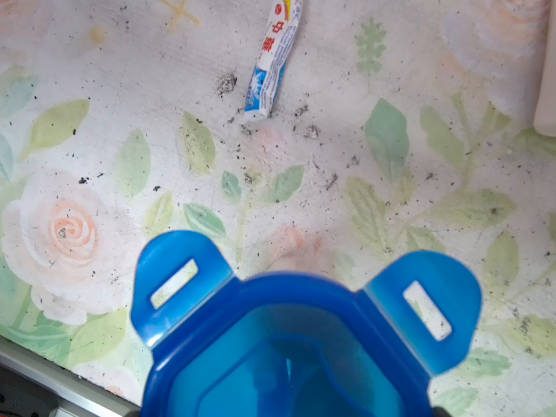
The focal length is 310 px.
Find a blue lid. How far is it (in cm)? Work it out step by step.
Location: (287, 414)
Opposite edges: (151, 370), (446, 370)
Size in pixels = 446 − 151 = 295 px
Physical size ≈ 8.7 cm
Distance from the camera = focal length × physical size ÷ size in pixels = 310 × 8.7 ÷ 295 = 9.1 cm
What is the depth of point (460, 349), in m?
0.092
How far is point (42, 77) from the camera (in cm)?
22.7
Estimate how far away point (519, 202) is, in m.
0.225
